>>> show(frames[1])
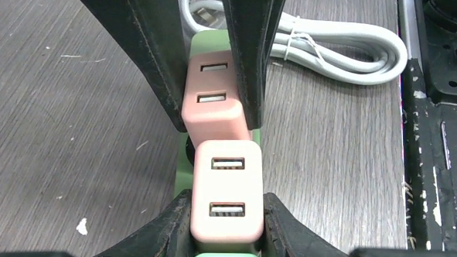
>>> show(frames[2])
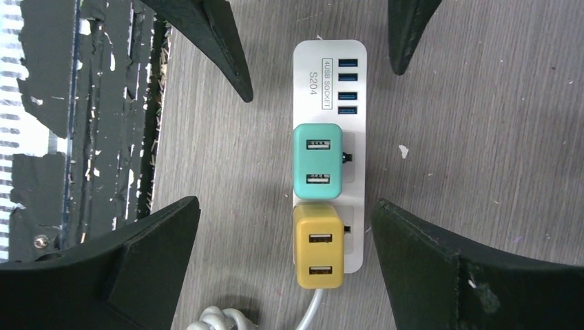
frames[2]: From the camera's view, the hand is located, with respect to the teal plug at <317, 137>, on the left.
